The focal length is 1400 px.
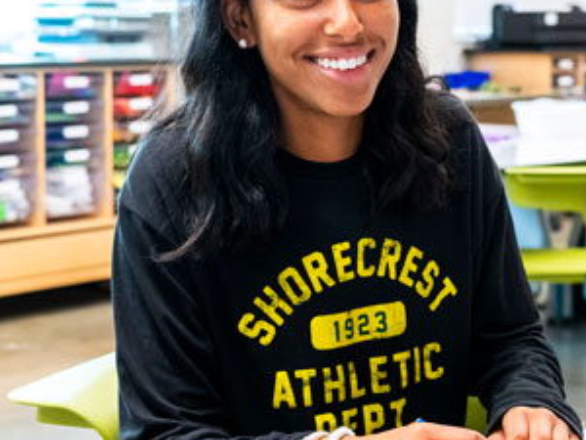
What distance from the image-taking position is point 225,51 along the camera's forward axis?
170 cm

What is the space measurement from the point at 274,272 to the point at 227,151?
0.49 feet

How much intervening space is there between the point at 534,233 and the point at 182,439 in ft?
11.3

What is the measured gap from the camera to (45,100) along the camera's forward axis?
5.62 m

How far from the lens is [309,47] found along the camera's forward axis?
1.62m

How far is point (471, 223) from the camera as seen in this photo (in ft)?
5.63

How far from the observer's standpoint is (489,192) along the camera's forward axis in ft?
5.78

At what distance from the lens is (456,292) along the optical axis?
167cm

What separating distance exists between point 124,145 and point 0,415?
6.57 feet

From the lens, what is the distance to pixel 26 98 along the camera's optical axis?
549 centimetres

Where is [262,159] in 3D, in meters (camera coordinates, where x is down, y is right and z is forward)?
(-0.07, -0.03, 1.60)

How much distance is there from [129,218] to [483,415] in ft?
1.71

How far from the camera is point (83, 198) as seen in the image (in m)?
5.73

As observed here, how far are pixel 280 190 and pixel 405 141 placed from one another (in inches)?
7.4

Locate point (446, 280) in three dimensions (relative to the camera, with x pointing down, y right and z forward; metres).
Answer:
(0.07, 0.18, 1.66)

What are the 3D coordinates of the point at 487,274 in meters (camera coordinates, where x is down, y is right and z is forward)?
(0.07, 0.24, 1.74)

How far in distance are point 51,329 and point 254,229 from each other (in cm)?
382

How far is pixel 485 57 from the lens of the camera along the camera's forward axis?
8.17 meters
